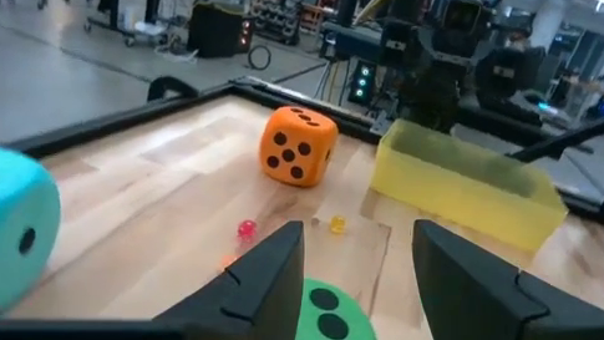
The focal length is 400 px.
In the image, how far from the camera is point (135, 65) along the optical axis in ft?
12.40

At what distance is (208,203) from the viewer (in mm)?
432

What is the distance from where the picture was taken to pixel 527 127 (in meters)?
0.99

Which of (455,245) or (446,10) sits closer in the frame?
(455,245)

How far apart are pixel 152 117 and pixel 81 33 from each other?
4.49 metres

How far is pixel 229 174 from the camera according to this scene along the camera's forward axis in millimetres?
499

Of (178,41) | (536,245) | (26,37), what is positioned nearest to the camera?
(536,245)

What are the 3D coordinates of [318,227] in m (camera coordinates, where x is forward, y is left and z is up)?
(0.441, -0.018, -0.062)

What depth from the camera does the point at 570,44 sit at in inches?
159.09

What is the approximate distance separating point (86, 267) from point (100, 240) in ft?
0.11

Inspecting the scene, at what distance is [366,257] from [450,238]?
33.3 cm

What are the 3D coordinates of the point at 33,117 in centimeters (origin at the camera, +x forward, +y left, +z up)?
(239.0, 154.6, 30.2)

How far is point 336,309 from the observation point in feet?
0.71

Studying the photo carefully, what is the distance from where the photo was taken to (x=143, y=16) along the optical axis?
479.7 cm

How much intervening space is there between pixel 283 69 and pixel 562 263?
15.218 ft

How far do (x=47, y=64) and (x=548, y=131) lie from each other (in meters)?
3.54

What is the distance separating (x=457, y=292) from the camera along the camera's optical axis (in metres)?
0.08

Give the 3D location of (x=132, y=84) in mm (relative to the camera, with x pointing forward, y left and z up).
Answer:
(3311, 1360, 693)

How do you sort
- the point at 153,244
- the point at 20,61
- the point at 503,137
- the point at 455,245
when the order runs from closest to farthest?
the point at 455,245 < the point at 153,244 < the point at 503,137 < the point at 20,61

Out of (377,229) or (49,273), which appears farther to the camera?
(377,229)

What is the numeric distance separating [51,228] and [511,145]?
1.05 m

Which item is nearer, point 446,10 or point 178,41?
point 446,10

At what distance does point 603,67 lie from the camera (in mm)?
4062
